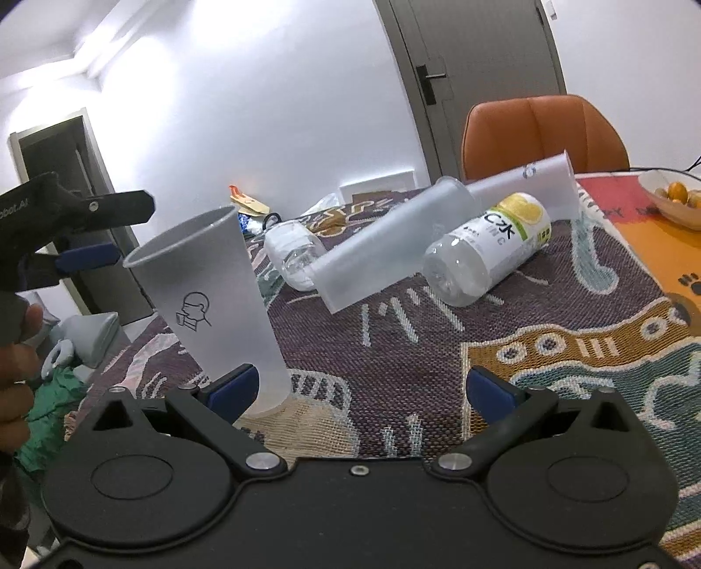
The distance between the lens and the surface at (533, 85) is 1.289 m.
The image puts the surface at (411, 323) at a depth of 0.280 m.
The depth of the surface at (471, 525) is 0.039 m.
From where the picture was taken, the surface at (575, 438) is about 0.056 m away.
The camera depth at the surface at (280, 54) is 1.495 m.
Of the surface at (377, 193) and the surface at (497, 369), the lower depth value goes to the surface at (497, 369).
